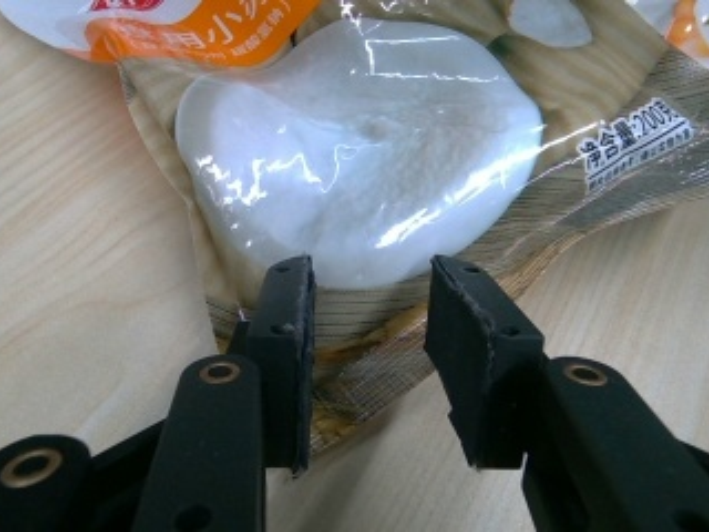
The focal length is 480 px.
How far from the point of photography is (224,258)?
0.320 feet

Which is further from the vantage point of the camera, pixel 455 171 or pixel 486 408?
pixel 455 171

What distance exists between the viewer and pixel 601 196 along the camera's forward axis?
112mm

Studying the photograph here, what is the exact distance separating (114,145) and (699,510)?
0.538 ft

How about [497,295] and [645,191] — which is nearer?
[497,295]

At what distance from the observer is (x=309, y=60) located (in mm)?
132

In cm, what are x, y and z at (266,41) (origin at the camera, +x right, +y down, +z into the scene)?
(-2.8, -7.1, 15.1)

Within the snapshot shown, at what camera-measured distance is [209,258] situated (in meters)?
0.100

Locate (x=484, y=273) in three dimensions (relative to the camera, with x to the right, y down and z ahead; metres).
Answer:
(0.024, 0.001, 0.090)

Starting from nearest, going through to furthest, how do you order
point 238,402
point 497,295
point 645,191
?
1. point 238,402
2. point 497,295
3. point 645,191

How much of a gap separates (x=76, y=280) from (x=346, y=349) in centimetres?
8.1

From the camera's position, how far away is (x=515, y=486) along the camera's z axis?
0.114m

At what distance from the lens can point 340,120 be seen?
105mm

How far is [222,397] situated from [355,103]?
75 millimetres

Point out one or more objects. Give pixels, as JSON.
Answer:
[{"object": "clear bag", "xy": [360, 145]}]

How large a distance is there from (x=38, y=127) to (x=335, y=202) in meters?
0.118

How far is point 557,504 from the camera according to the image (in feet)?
0.212

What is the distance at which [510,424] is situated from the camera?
0.074 meters
